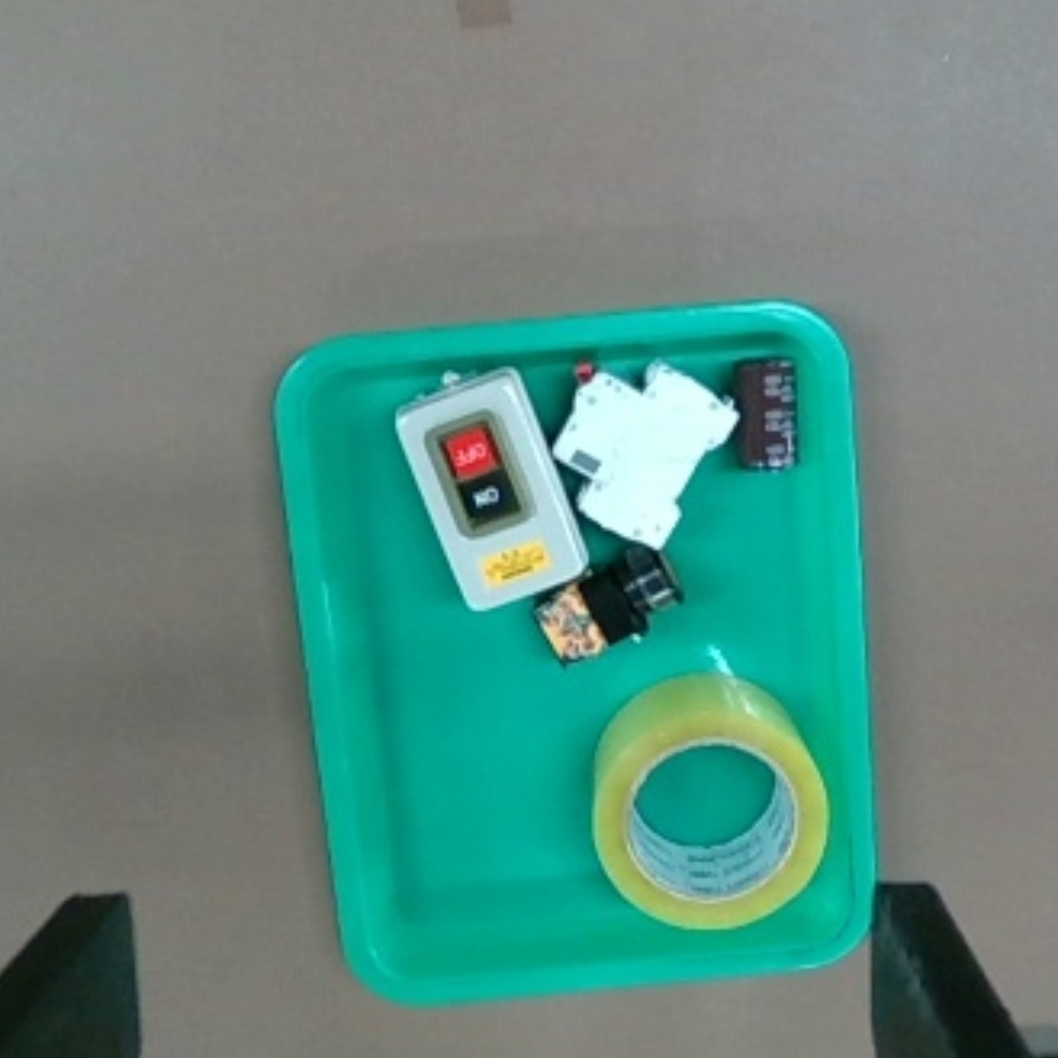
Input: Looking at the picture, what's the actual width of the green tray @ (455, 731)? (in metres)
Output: 0.263
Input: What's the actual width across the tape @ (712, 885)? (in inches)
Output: 4.2
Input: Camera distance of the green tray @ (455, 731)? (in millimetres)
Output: 620
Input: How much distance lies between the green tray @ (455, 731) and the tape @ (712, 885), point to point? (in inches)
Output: 5.7
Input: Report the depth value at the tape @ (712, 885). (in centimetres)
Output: 59.4
